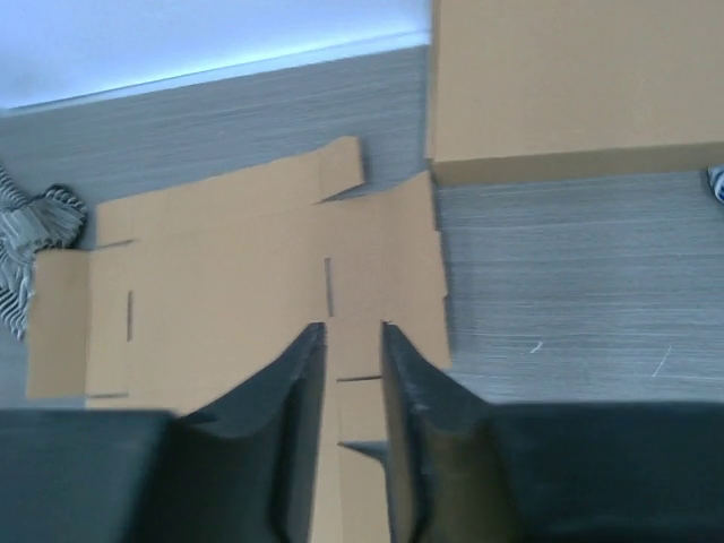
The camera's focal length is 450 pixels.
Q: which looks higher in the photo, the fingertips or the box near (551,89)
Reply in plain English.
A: In the photo, the box near (551,89) appears higher than the fingertips.
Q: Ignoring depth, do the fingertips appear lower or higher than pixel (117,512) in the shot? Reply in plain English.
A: In the shot, the fingertips appear higher than pixel (117,512).
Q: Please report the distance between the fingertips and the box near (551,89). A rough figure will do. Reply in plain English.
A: The gap between the jaw tips and the box near (551,89) is about 30 centimeters.
